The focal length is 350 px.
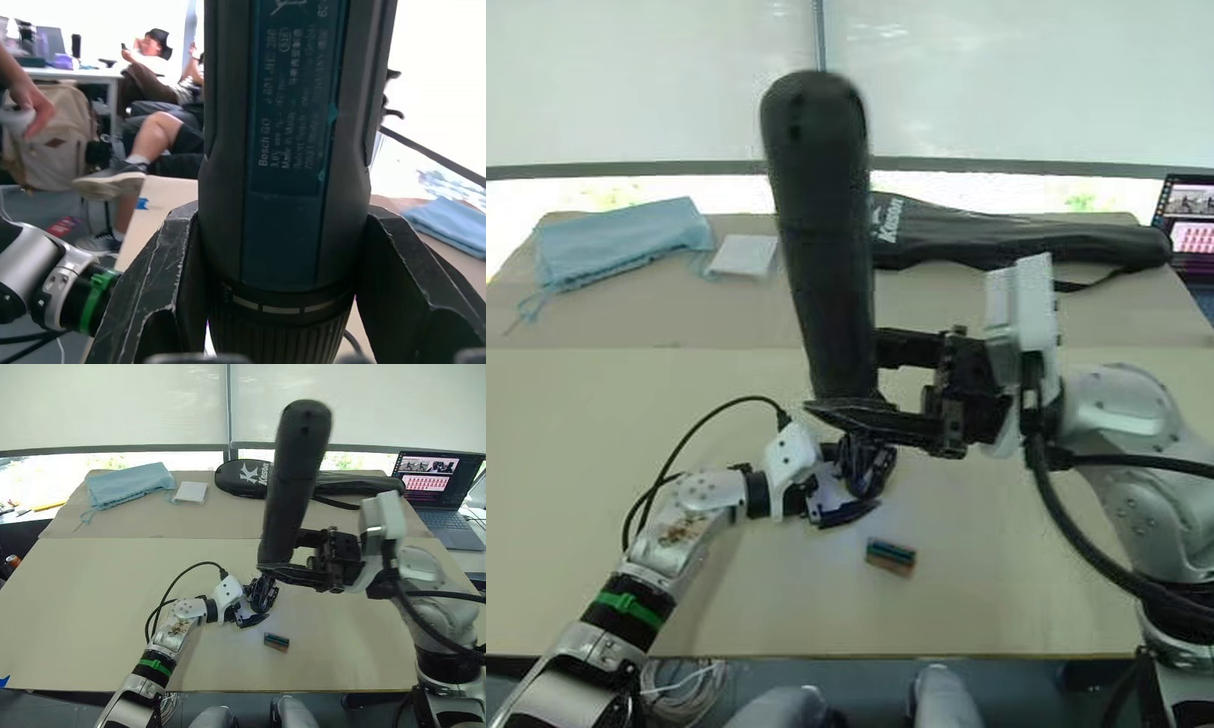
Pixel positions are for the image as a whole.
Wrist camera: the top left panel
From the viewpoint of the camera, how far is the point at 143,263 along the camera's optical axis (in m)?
0.066

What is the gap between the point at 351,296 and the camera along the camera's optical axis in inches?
3.22

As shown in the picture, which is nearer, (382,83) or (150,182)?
(382,83)

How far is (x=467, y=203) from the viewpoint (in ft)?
2.753

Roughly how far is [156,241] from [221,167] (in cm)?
2.1

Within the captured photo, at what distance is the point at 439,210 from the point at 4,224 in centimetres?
79.3

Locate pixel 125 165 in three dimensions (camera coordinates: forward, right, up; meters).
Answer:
(1.217, -0.410, 0.059)

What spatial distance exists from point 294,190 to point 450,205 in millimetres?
879

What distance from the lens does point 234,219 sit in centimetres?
6.8

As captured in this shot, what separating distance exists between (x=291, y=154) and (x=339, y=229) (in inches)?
0.76

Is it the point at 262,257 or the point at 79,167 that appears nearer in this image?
the point at 262,257

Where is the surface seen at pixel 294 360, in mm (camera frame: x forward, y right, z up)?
(83, 12, -42)

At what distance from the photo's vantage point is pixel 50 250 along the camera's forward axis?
30.6 cm

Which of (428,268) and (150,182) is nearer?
(428,268)

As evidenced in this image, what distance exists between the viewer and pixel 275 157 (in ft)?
0.202

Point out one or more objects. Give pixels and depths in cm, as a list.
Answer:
- barrel (279, 139): 6.0 cm

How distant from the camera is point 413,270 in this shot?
0.061 metres

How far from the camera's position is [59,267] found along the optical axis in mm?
303
